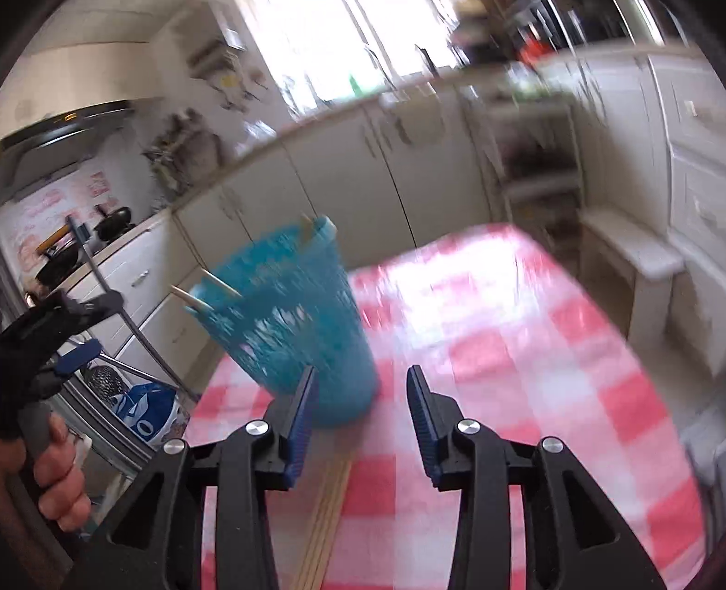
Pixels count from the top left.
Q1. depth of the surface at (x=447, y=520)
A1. 13.5 centimetres

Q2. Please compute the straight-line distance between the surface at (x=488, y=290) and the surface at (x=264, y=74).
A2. 180.7 centimetres

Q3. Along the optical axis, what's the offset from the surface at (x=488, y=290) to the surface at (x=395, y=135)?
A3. 67.5 centimetres

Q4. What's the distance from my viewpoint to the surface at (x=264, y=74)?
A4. 125.6 centimetres

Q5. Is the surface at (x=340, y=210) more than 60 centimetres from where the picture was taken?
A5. Yes

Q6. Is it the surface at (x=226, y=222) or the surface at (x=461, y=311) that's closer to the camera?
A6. The surface at (x=461, y=311)

